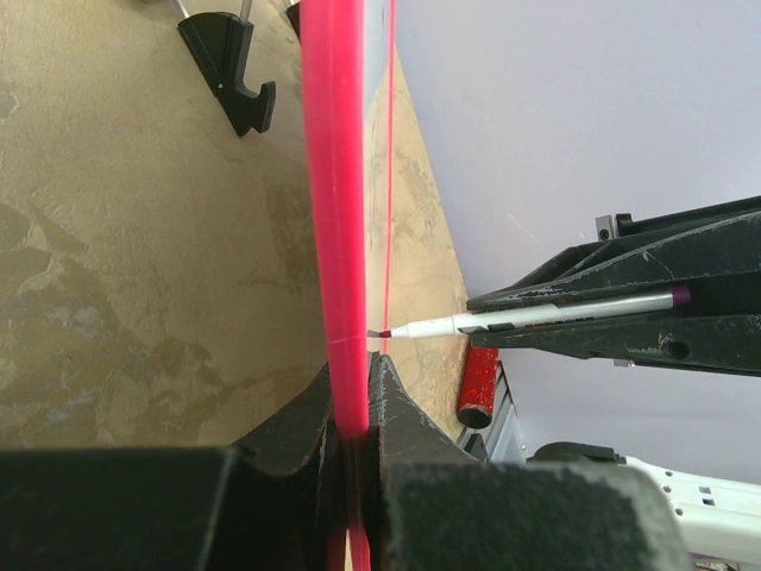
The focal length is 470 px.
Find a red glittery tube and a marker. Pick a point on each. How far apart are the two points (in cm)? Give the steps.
Red glittery tube: at (482, 362), depth ~ 59.0 cm
Marker: at (464, 324), depth ~ 20.9 cm
Offset in the image plane ~ 11.5 cm
Depth offset = 59.0 - 20.9 = 38.1 cm
Total distance = sqrt(offset in the image plane**2 + depth offset**2) = sqrt(11.5**2 + 38.1**2) = 39.8 cm
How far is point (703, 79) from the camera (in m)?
0.55
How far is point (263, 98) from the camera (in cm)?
28.4
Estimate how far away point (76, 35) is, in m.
0.21
